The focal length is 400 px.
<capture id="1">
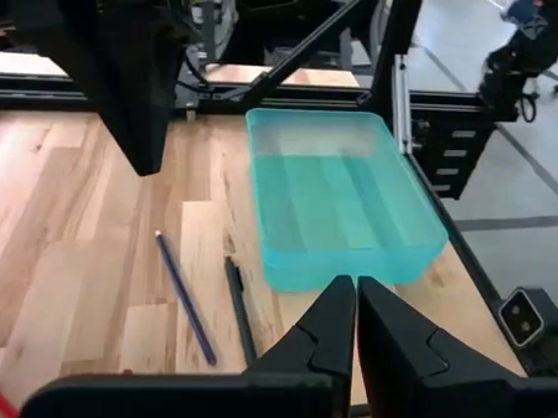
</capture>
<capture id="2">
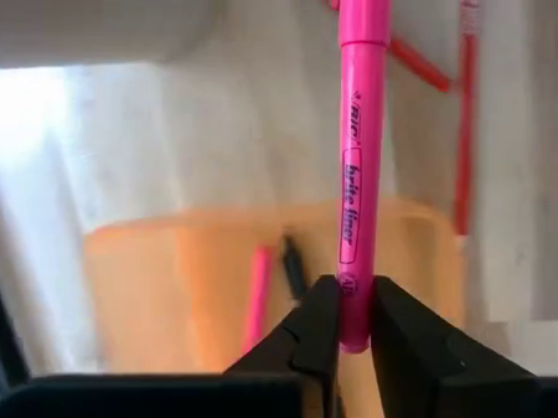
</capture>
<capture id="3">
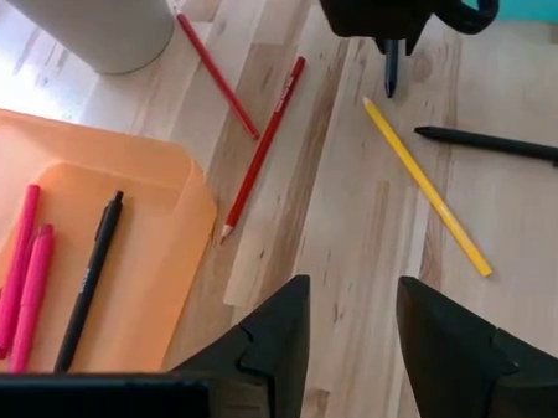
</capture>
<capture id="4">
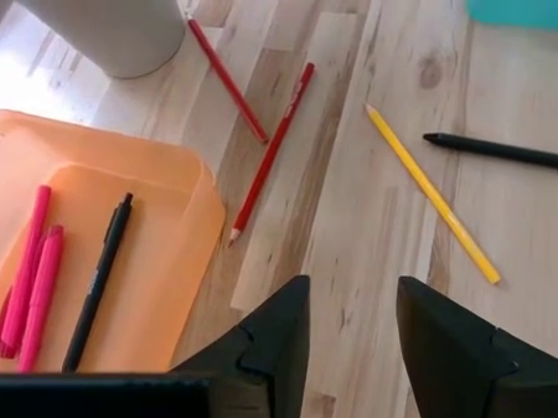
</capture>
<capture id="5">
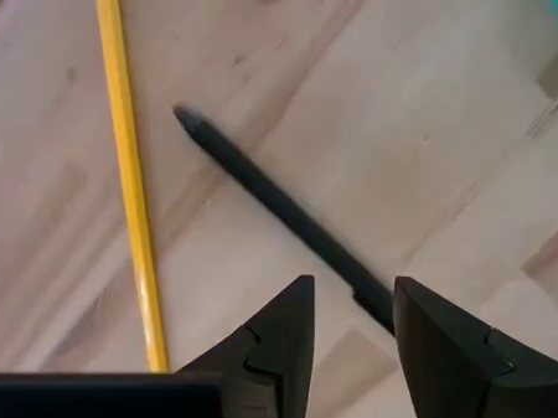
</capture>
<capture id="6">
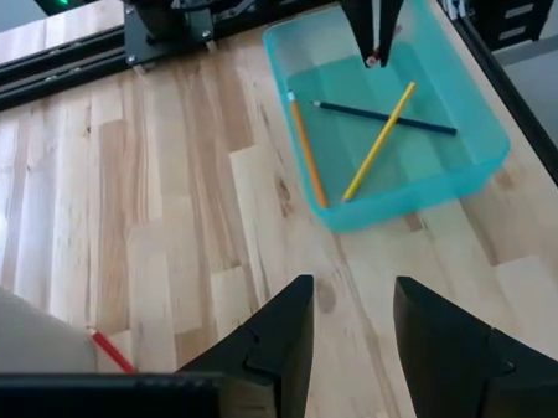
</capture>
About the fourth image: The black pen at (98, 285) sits 26.3 cm from the gripper's fingertips.
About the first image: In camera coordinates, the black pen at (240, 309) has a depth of 37.7 cm.
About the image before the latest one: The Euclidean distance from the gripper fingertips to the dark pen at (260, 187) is 6.7 cm.
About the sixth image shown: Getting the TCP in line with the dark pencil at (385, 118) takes 5.8 cm to the right and 1.5 cm up.
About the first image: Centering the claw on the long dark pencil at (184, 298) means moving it 14.4 cm to the left and 13.8 cm down.
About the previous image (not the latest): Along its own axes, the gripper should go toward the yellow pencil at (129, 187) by 8.5 cm to the left and 1.7 cm up.
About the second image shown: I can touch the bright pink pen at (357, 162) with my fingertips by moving 0.3 cm to the left, 3.8 cm up and 0.6 cm back.
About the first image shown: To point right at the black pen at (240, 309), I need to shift 9.0 cm to the left and 14.6 cm down.
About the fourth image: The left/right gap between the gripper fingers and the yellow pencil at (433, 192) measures 7.0 cm to the right.
